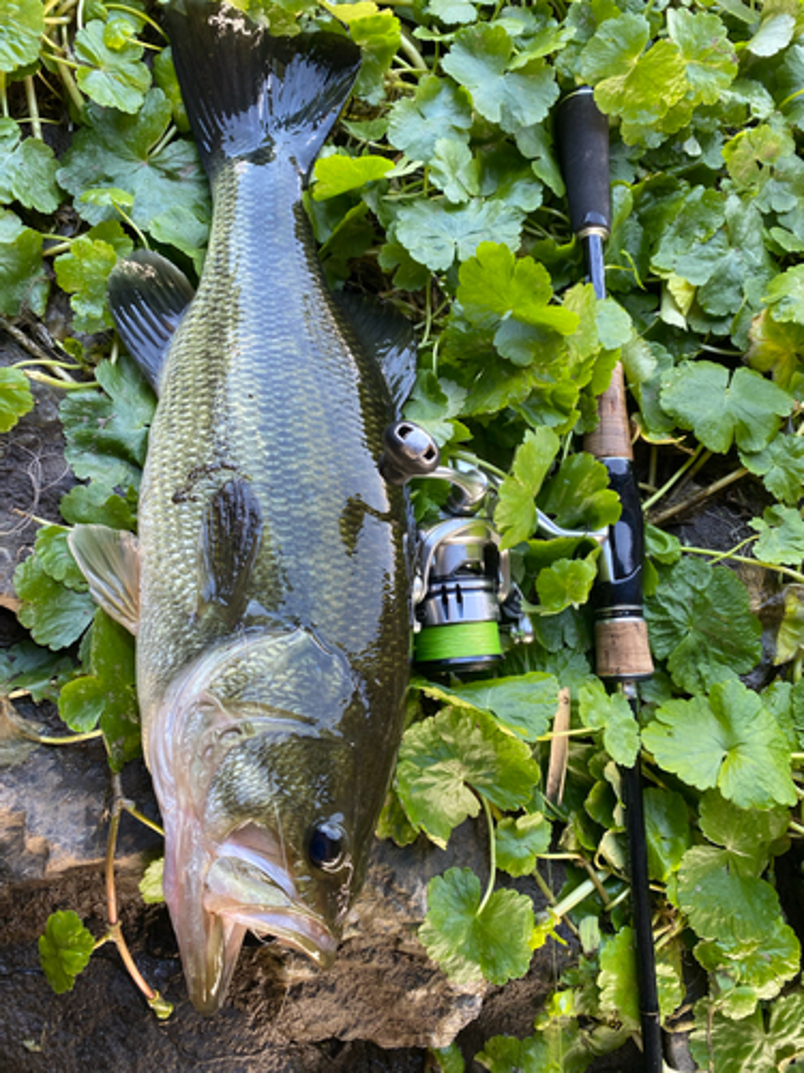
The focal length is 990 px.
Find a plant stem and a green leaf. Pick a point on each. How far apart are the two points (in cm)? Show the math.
Plant stem: pixel (114, 895), depth ≈ 49.0 cm
Green leaf: pixel (136, 166), depth ≈ 55.0 cm
Difference across the image ≈ 38.4 cm
Depth difference = 55.0 − 49.0 = 6.0 cm
Distance = √(difference across the image² + depth difference²) = √(38.4² + 6.0²) = 38.9 cm
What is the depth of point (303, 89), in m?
0.545
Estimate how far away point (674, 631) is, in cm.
59.0
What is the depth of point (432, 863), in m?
0.523
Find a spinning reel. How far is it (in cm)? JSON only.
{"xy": [455, 565], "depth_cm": 49.3}
